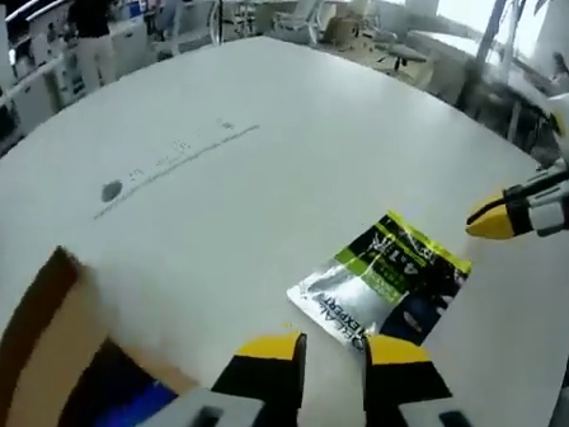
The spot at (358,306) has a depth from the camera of 22.1cm.
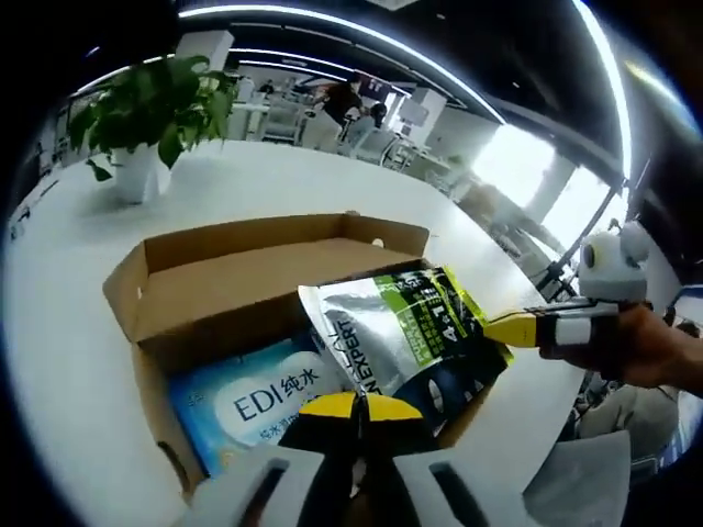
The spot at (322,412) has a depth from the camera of 8.6cm.
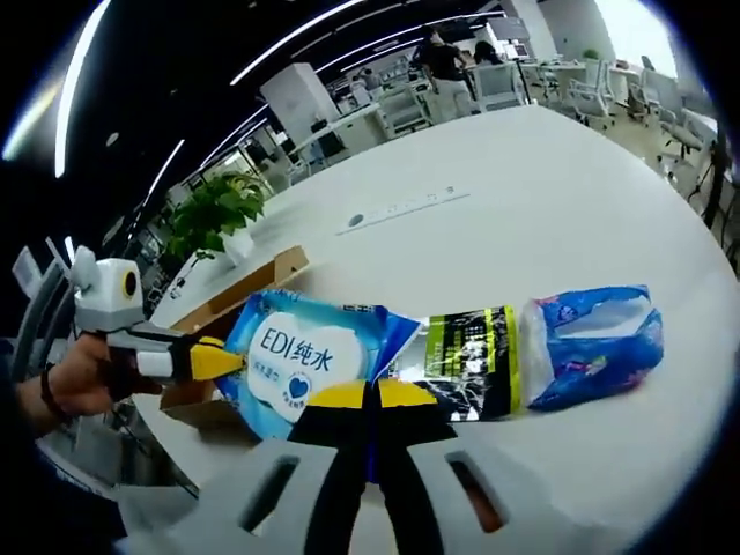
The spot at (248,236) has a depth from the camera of 73.8cm.
